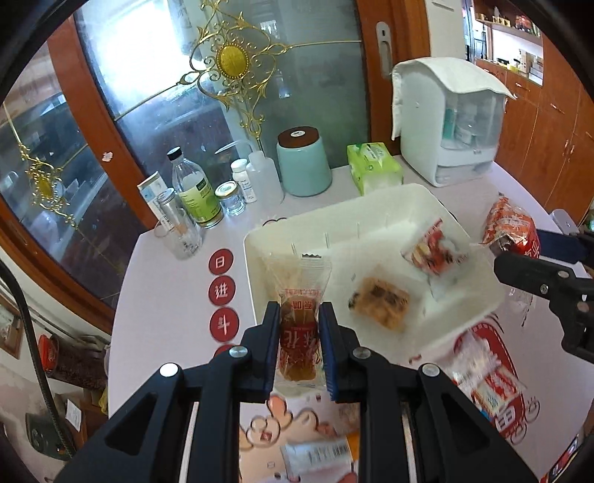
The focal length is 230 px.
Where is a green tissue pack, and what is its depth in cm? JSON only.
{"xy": [374, 168], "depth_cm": 42.9}
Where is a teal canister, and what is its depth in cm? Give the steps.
Position in the image: (304, 167)
Endpoints: (279, 168), (325, 155)
Span in the image = sqrt((325 - 279)**2 + (168 - 155)**2) = 48 px
Physical span ~ 10.1 cm
Depth = focal length * physical span / span in the image = 230 * 10.1 / 48 = 48.4 cm
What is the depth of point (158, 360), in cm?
32.5
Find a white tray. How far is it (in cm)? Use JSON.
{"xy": [364, 233], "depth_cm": 40.1}
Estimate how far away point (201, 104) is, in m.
0.39
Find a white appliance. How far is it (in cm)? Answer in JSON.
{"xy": [436, 139], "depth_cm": 35.5}
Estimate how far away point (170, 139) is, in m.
0.43
